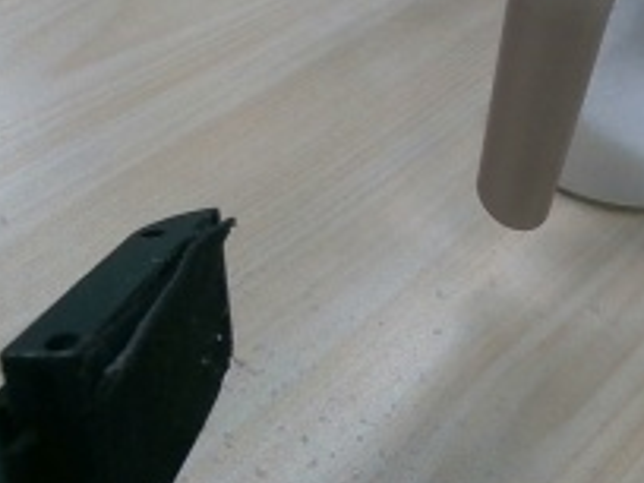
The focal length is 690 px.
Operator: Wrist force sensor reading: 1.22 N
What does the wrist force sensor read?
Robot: 1.22 N
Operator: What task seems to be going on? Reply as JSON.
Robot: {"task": "unclear, possibly reaching toward a rounded brownish-grey object"}
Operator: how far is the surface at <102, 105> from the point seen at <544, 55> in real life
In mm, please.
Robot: Roughly 145 mm.
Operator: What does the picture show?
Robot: A black gripper finger over a light wood-grain surface, with a brownish-grey rounded rod and part of a whitish object at the upper right.
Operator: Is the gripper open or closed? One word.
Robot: Open
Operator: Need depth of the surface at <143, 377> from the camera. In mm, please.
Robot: Roughly 78 mm.
